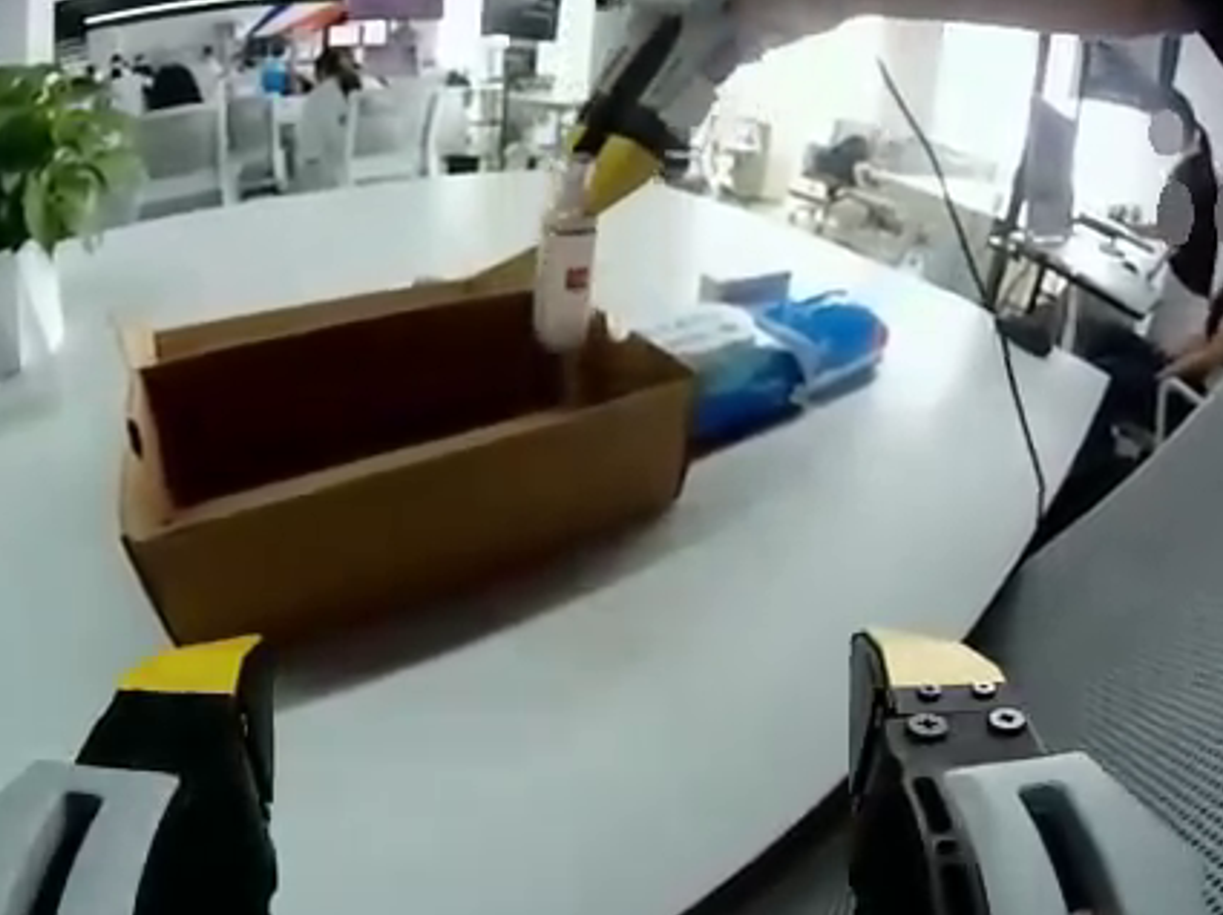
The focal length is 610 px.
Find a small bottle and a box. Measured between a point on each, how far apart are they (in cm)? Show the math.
Small bottle: at (568, 237), depth: about 33.4 cm
Box: at (280, 525), depth: about 21.8 cm
Difference in the image plane: about 17.9 cm
Depth difference = 33.4 - 21.8 = 11.6 cm
Distance = sqrt(difference in the image plane^2 + depth difference^2) = sqrt(17.9^2 + 11.6^2) = 21.3 cm
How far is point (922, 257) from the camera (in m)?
2.357
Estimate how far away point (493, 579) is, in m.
0.303
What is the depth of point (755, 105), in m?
4.927
